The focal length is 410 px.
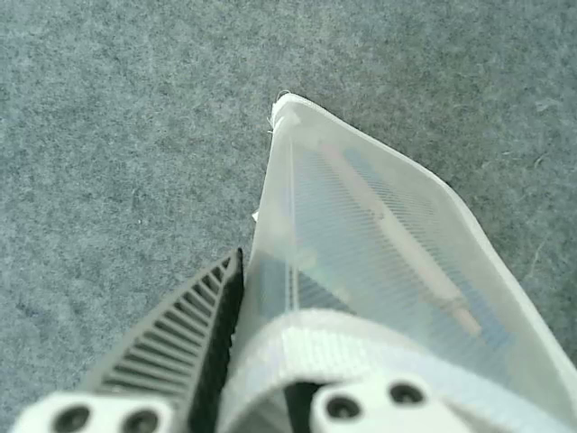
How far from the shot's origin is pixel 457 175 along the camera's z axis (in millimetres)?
274

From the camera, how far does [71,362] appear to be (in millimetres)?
248

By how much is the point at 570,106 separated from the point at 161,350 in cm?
31.4

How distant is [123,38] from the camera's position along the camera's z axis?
0.24m

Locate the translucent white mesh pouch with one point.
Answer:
(378, 234)

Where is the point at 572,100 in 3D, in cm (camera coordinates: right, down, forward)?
(19.7, -8.0, 28.2)

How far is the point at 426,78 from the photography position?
268mm

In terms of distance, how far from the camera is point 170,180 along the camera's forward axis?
0.25 m

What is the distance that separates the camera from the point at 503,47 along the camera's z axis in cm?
27.3

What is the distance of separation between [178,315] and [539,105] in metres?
0.28

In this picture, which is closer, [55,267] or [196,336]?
[196,336]

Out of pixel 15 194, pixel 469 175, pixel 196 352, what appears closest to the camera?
pixel 196 352

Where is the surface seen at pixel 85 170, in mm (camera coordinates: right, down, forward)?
(-120, -27, 243)

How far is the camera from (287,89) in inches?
10.08

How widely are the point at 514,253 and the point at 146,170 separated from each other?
25.1cm

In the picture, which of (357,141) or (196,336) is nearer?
(196,336)

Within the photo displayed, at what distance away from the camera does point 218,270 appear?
4.88 inches

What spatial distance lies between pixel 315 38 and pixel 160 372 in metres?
0.23
